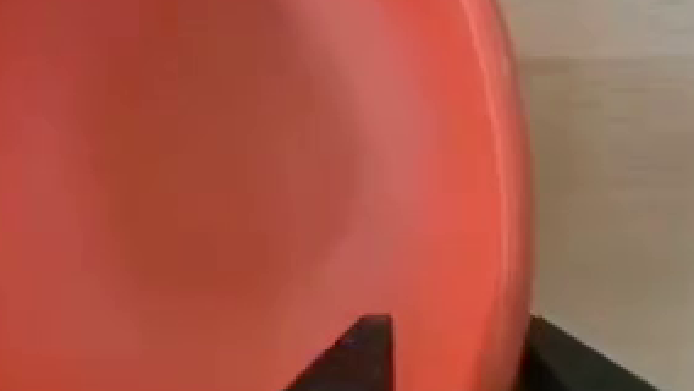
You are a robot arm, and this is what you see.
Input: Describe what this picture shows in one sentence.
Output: A blurry close-up looks down into a rounded red-orange container, with dark gripper tips at the bottom edge and a light brown surface to the right.
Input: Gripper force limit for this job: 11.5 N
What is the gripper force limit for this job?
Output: The gripper force limit is 11.5 N.
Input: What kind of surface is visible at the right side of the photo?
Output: It is a light brown surface that looks like wood.
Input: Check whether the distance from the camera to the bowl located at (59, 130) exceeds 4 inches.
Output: yes
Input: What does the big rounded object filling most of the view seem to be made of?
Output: Smooth plastic, by the look of it
